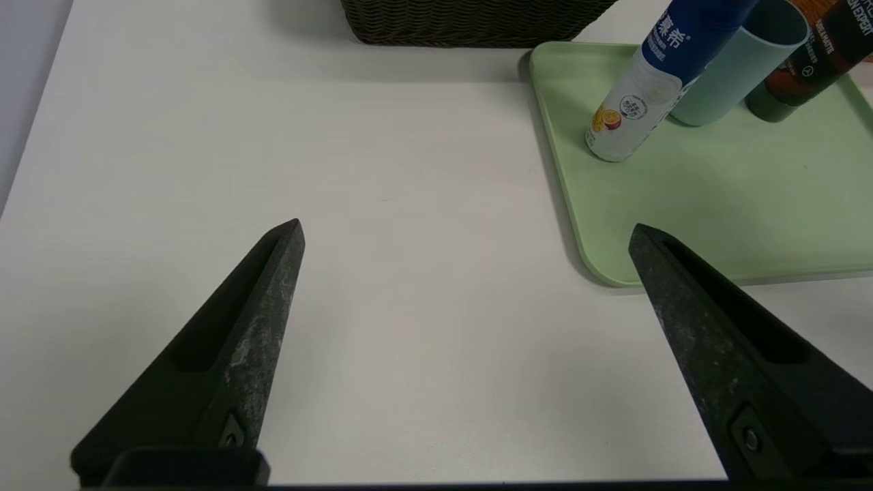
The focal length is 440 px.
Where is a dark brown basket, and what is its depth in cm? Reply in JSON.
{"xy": [419, 22], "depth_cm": 40.6}
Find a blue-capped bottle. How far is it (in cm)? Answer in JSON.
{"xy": [698, 22], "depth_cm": 28.1}
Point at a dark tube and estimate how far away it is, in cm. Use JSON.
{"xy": [837, 46], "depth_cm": 38.7}
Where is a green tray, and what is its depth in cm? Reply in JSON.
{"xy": [747, 185], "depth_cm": 41.5}
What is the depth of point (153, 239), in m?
0.32
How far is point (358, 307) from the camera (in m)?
0.32
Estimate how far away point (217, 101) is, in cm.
38.0
